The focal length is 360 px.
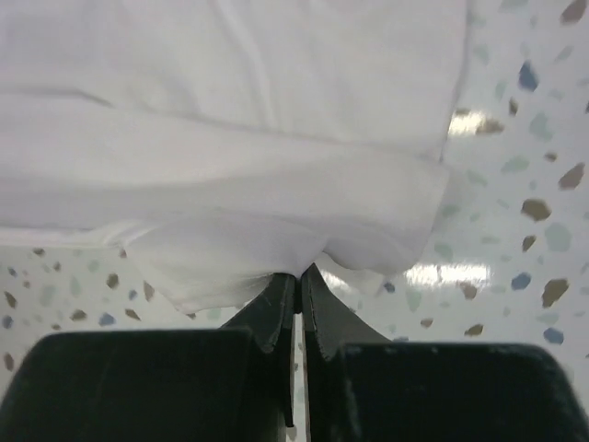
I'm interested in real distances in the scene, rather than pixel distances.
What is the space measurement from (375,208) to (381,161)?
37mm

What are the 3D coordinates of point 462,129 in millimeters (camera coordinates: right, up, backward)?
(124, 75, -279)

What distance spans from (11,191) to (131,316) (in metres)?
0.163

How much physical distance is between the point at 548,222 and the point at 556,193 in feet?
0.073

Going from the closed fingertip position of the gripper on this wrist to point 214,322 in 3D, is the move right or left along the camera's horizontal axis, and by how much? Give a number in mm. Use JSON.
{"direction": "left", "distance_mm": 80}

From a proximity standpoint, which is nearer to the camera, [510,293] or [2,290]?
[510,293]

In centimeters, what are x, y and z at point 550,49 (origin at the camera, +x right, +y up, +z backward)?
(18.2, 13.0, -26.1)

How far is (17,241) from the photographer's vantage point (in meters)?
0.340

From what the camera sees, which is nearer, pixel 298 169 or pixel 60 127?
pixel 298 169

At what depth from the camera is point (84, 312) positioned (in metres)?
0.362

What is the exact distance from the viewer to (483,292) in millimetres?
291

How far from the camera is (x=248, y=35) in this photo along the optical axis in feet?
0.981

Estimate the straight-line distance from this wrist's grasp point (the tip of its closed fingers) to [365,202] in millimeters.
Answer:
142

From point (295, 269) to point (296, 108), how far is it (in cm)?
20.0

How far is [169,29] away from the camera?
31.0 centimetres

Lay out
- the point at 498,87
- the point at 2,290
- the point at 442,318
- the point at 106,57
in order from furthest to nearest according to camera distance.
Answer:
1. the point at 2,290
2. the point at 106,57
3. the point at 442,318
4. the point at 498,87

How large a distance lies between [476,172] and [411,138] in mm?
56

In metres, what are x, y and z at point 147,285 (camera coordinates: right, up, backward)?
(-0.147, -0.056, -0.344)

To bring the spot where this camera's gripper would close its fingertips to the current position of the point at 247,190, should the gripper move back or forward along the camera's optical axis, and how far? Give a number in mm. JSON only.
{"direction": "forward", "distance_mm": 145}

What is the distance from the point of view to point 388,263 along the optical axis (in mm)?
279

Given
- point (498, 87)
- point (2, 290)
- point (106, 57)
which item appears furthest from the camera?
point (2, 290)

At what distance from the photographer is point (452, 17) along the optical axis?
270 millimetres

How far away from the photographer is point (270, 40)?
0.973 feet

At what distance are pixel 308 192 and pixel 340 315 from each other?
0.201 metres

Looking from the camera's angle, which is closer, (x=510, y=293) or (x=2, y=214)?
(x=510, y=293)

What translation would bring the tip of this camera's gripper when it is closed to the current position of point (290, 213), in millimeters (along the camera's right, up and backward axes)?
(-8, 28, -134)

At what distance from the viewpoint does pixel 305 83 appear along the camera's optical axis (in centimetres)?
29.6
